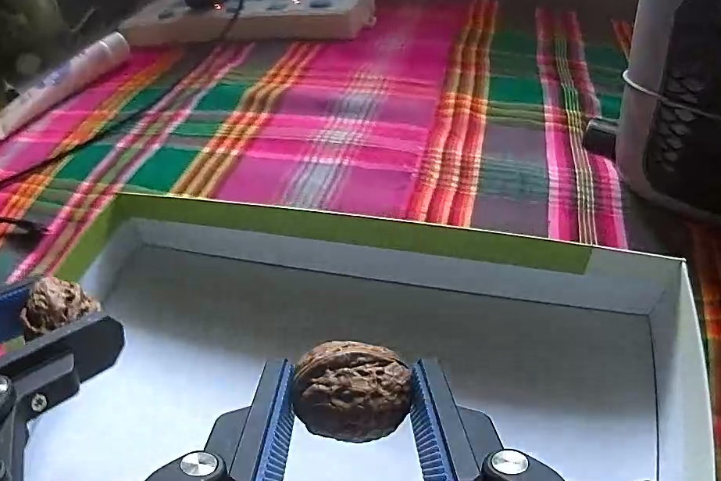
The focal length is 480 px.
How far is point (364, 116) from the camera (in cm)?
27.9
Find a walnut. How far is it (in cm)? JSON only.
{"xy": [352, 391], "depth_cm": 10.6}
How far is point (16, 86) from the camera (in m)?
0.421
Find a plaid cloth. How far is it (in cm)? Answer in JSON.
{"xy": [457, 109], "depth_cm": 27.7}
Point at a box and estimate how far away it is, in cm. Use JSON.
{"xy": [578, 346], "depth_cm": 16.4}
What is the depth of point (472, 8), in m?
0.392
